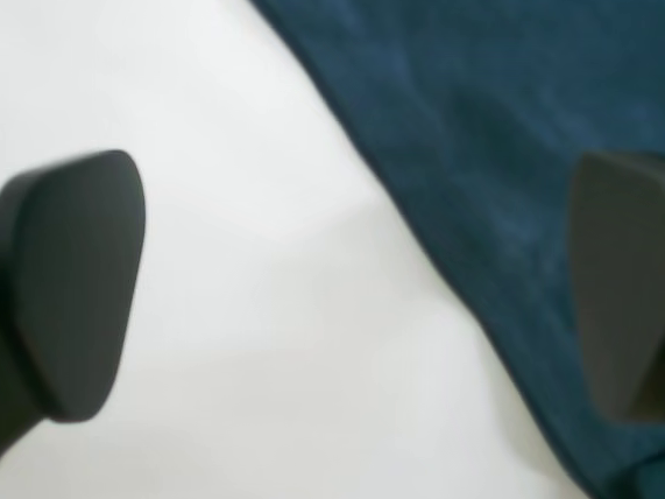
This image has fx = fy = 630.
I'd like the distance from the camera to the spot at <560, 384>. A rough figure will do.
Approx. 16 cm
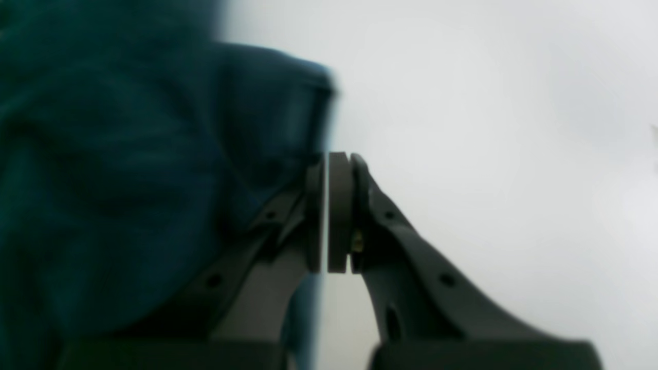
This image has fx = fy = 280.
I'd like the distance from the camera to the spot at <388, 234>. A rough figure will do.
Approx. 8 cm
